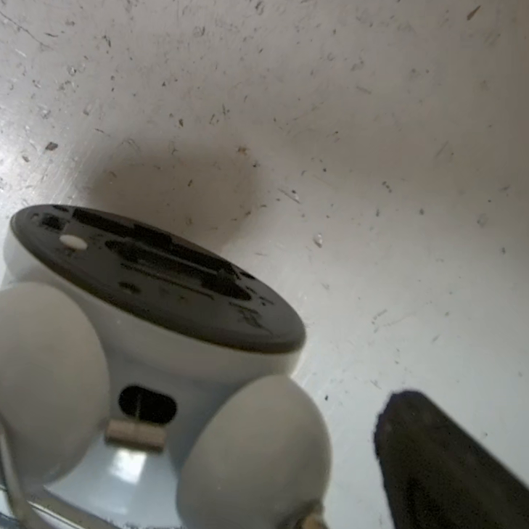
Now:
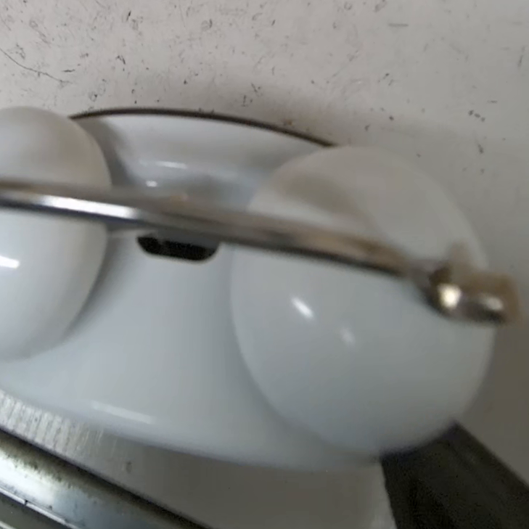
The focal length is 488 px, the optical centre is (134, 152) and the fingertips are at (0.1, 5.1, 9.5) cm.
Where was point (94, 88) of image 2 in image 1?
[74, 62]
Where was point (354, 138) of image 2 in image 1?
[289, 179]
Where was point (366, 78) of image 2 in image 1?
[319, 130]
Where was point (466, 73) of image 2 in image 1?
[395, 150]
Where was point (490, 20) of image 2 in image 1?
[435, 110]
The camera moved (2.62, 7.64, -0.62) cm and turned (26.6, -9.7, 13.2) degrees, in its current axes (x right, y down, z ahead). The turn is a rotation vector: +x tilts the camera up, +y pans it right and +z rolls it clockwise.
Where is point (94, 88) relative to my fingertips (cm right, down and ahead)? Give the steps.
In image 1: (74, 62)
Lens distortion: small
With the camera's turn undone = (74, 62) rotated by (-26.6, 9.7, -13.2) degrees = (165, 298)
Parallax in y = 298 - 88 = 210 px
Pixels from centre = 298 - 152 = 146 px
Depth = (focal length * move down - pixels from centre * move ahead) / parallax = (488 * 7.64 - 146 * (-0.62)) / 210 = (3728.32 - (-90.52)) / 210 = 3818.84 / 210 = 18.2 cm
Right of the camera: about -1.5 cm
Down from the camera: about -2.2 cm
Offset = (right, down, depth) - fingertips = (-1.5, -2.2, 18.2) - (0.1, 5.1, 9.5) = (-1.6, -7.3, 8.7) cm
Would closing now pinch that exact spot? no
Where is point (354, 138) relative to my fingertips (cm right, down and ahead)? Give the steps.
In image 1: (289, 179)
Lens distortion: small
With the camera's turn undone = (289, 179) rotated by (-26.6, 9.7, -13.2) degrees = (448, 383)
Parallax in y = 383 - 138 = 245 px
Pixels from centre = 383 - 152 = 231 px
Depth = (focal length * move down - pixels from centre * move ahead) / parallax = (488 * 7.64 - 231 * (-0.62)) / 245 = (3728.32 - (-143.22)) / 245 = 3871.54 / 245 = 15.8 cm
Right of the camera = (x - centre x) * depth / focal length = (354 - 134) * 15.8 / 488 = 7.1 cm
Down from the camera = (y - centre y) * depth / focal length = (138 - 152) * 15.8 / 488 = -0.5 cm
Offset = (right, down, depth) - fingertips = (7.1, -0.5, 15.8) - (0.1, 5.1, 9.5) = (7.0, -5.6, 6.3) cm
Would closing now pinch that exact spot? no
